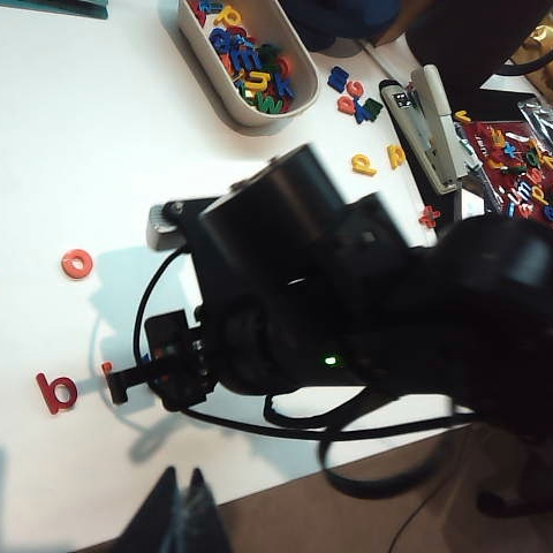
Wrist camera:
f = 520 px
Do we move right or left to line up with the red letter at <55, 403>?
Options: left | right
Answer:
left
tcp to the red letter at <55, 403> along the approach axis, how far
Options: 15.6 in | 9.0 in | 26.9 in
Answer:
9.0 in
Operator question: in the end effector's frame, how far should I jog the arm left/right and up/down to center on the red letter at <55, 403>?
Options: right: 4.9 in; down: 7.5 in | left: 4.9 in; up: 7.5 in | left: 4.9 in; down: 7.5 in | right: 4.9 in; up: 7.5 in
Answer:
left: 4.9 in; down: 7.5 in
